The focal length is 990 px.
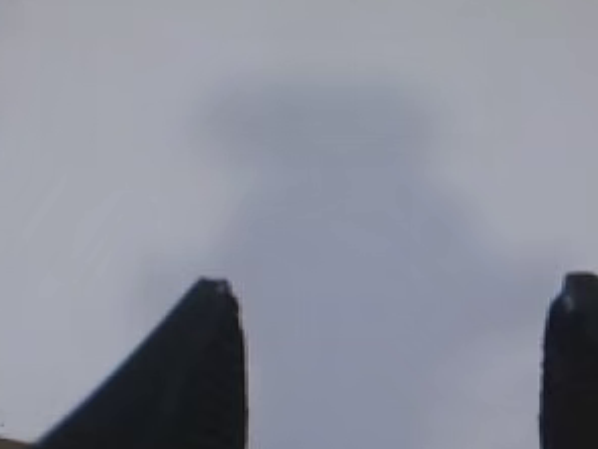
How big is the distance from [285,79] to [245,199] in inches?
2.38

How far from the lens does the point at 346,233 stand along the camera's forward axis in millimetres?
442

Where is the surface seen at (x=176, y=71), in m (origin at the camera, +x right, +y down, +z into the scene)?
(-0.058, -0.073, 0.477)

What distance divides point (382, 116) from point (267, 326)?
0.351 feet

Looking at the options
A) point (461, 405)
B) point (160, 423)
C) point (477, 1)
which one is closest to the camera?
point (160, 423)

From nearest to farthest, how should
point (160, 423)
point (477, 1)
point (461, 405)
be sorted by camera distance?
point (160, 423) → point (461, 405) → point (477, 1)

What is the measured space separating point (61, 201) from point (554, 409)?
1.251 feet

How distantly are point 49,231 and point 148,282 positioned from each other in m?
0.053

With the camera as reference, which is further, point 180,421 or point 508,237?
point 508,237

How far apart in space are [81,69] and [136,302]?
11.8cm

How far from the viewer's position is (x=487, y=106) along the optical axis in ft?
1.468

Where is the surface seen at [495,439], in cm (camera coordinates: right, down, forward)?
(8.0, 8.6, 41.1)

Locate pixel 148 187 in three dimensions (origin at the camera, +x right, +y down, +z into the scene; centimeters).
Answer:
(-6.8, -1.8, 46.3)

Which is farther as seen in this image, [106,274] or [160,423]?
[106,274]

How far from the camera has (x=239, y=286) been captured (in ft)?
1.456

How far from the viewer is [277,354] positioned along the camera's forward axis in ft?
1.423

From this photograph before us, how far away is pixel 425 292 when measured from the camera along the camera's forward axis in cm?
43.0

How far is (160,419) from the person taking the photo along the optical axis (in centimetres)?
8.9

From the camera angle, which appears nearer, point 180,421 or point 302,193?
point 180,421

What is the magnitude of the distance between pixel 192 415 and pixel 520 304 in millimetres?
342

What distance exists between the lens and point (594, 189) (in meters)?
0.430

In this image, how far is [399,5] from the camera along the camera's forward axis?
46.8 centimetres

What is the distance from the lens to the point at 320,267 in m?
0.440
